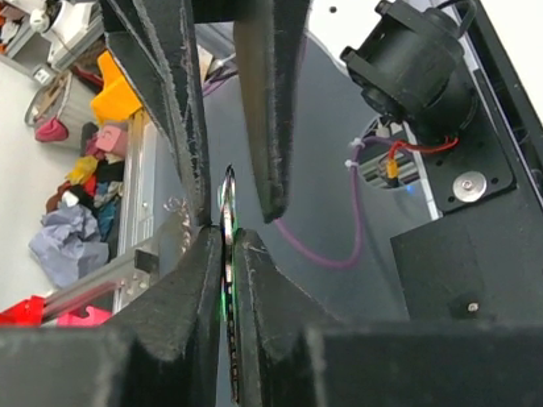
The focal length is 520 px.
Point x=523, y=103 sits 19 inches from the camera.
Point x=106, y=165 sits 102 inches from the camera.
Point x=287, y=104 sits 5 inches from the camera.
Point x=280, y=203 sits 6 inches from the camera.
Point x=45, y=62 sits 108 inches from the camera.
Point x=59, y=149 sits 107 inches from the camera.
